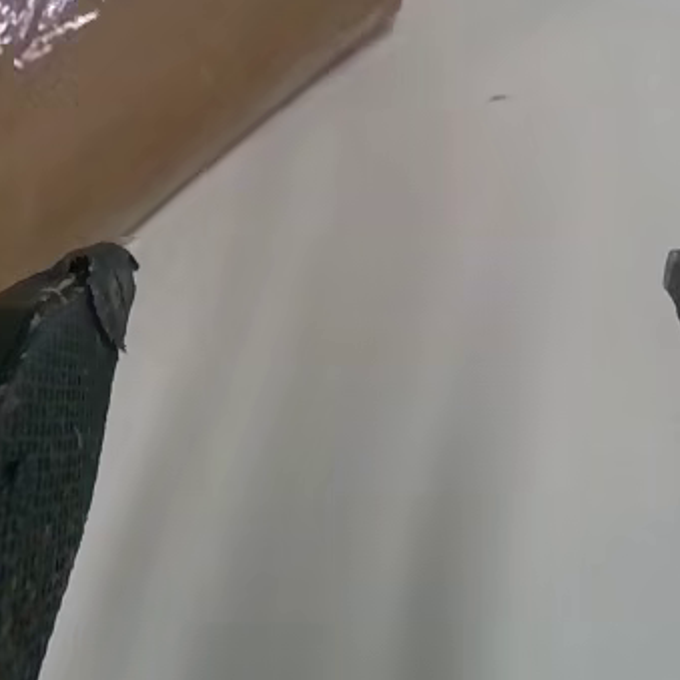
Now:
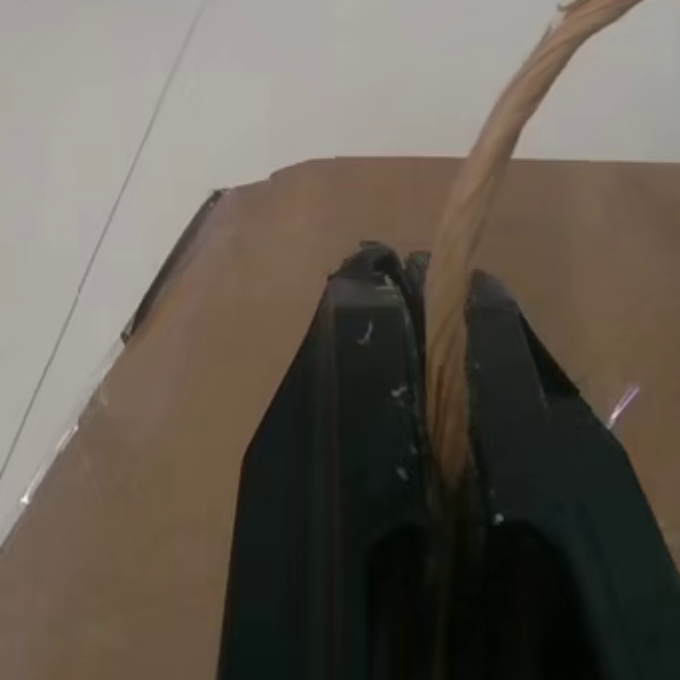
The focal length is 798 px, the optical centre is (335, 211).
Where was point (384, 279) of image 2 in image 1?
on the gripper
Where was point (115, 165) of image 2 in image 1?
out of view
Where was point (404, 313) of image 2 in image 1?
on the gripper
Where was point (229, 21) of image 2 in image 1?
out of view
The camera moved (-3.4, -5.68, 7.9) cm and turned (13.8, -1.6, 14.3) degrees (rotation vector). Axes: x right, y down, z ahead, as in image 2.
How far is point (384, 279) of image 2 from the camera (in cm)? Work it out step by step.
In image 1: it moves with the camera, so can't triangulate
Depth ≈ 8.0 cm
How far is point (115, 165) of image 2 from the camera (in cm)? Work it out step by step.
In image 1: out of view, so can't triangulate
Depth ≈ 34.8 cm
